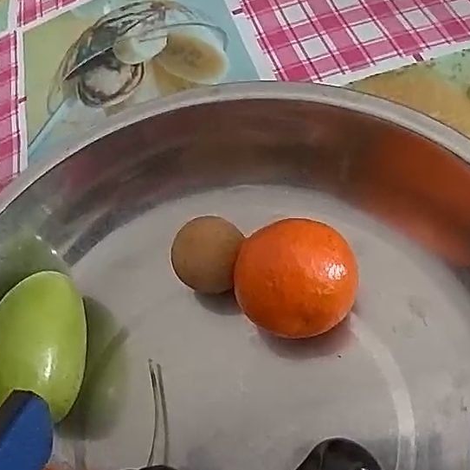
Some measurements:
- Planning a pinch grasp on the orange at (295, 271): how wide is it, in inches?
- 1.4 inches
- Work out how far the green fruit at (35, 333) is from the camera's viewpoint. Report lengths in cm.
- 15.5 centimeters
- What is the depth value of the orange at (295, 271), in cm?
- 14.8 centimeters
